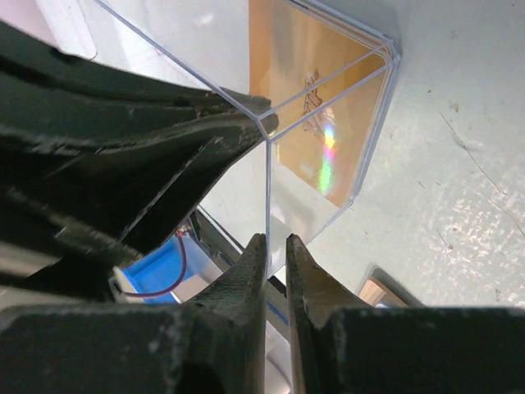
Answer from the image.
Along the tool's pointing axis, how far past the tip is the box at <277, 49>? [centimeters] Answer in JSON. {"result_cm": 6.8}
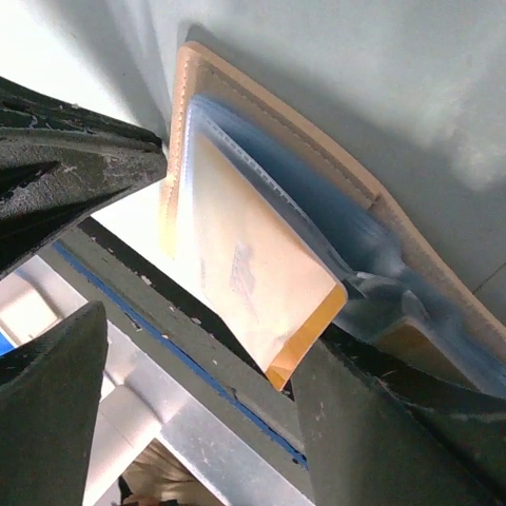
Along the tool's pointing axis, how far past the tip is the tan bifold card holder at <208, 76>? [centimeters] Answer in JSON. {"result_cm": 2.1}
